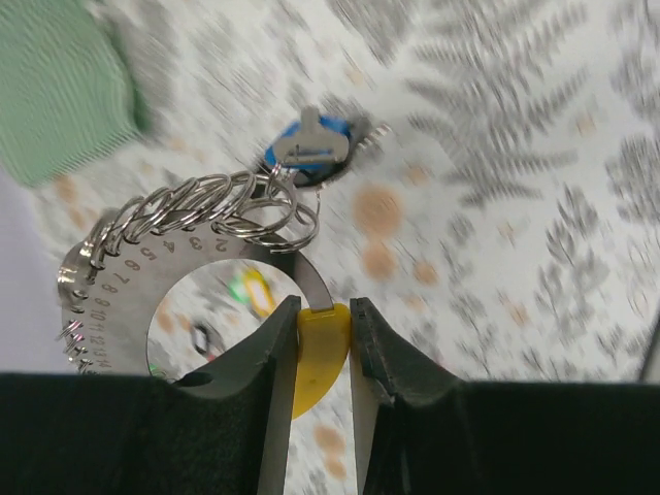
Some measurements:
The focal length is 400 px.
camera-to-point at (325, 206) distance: 32cm
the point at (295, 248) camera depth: 11cm
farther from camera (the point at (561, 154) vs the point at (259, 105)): The point at (259, 105)
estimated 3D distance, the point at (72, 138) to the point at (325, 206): 31cm
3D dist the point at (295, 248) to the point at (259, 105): 24cm
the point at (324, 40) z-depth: 27cm
